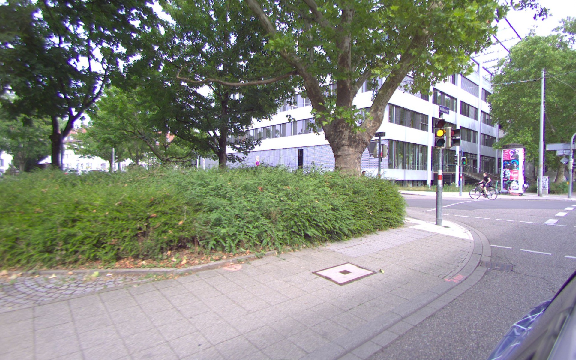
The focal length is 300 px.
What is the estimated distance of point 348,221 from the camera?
6.52m

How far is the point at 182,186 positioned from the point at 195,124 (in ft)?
33.1

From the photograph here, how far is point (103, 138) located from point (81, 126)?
86.2 feet

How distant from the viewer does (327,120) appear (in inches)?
280

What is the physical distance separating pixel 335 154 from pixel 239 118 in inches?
562

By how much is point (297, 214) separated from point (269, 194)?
84cm

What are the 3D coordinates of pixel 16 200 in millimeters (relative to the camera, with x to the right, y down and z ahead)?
(-4315, 369, 4808)

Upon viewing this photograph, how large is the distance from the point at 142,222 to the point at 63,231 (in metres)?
1.02

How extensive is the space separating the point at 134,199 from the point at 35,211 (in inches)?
60.6

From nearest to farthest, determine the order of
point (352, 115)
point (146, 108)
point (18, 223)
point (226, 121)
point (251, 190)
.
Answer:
point (18, 223) < point (251, 190) < point (352, 115) < point (226, 121) < point (146, 108)

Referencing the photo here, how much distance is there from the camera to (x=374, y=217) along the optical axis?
7.39 m

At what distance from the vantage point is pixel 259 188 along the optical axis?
6.47 metres

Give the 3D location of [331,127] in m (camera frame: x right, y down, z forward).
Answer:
(1.30, -1.30, 8.23)

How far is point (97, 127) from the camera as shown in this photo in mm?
23868

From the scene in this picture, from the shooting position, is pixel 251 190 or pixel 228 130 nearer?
pixel 251 190

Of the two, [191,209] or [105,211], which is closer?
[105,211]

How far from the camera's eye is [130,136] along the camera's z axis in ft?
81.2

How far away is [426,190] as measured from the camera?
25.8m

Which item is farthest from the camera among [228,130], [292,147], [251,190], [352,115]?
[292,147]

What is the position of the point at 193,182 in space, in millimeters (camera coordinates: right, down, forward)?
(-1917, 127, 6274)

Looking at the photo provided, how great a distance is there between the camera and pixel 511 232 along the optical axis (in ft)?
26.7

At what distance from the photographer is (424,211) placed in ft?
40.9

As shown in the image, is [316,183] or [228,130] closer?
[316,183]
